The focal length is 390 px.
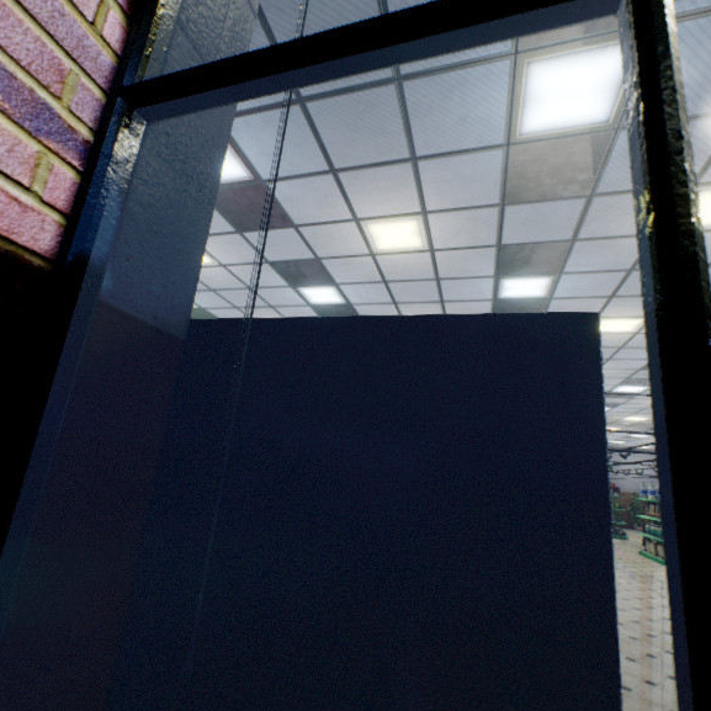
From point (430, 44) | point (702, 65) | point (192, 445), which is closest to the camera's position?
point (430, 44)

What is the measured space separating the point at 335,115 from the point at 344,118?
0.28 feet

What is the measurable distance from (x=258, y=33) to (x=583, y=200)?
3.63 meters

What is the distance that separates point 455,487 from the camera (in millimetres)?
881

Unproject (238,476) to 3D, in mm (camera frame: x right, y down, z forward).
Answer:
(-313, 323, 1034)

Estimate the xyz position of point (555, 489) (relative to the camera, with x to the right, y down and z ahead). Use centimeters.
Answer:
(41, 28, 83)

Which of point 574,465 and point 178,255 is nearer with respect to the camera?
point 574,465

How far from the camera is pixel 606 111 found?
3430 mm

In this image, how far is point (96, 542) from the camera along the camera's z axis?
3.04 feet

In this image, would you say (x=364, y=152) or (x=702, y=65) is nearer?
(x=702, y=65)

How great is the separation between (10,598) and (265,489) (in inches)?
20.5

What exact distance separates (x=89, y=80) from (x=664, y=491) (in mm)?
1335

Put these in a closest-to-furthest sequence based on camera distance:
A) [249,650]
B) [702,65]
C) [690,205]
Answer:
1. [690,205]
2. [249,650]
3. [702,65]

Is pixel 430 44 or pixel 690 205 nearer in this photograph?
pixel 690 205

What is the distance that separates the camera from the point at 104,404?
945 millimetres

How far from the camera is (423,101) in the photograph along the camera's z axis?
3.47 metres

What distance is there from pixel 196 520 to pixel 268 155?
4140mm

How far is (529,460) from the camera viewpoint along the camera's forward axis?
856mm

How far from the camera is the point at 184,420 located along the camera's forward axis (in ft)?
3.72

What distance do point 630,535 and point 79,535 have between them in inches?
1054

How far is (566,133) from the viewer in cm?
367

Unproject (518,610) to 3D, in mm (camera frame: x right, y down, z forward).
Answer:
(320, 506, 784)

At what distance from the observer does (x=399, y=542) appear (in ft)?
2.88
